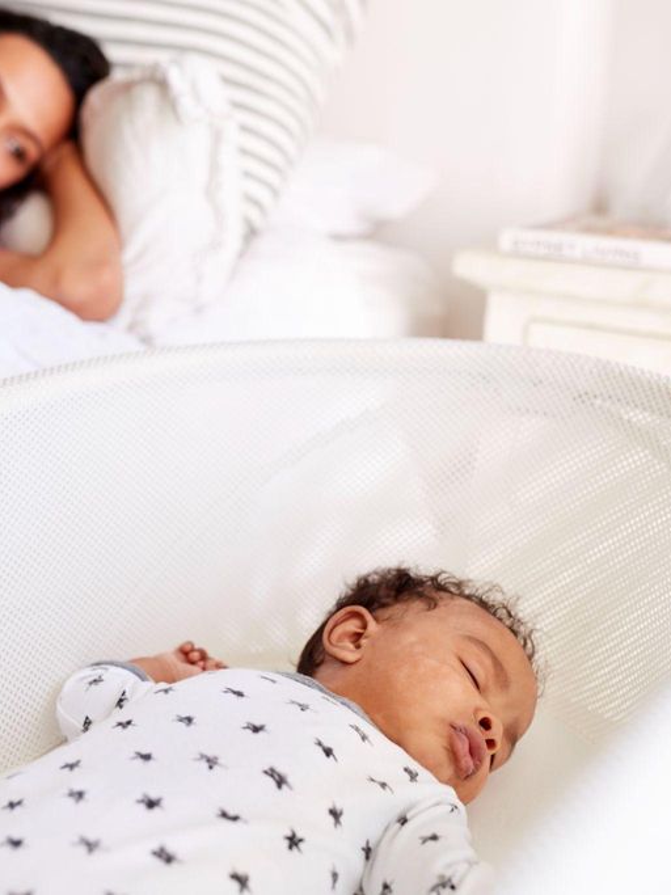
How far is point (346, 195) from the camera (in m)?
1.37
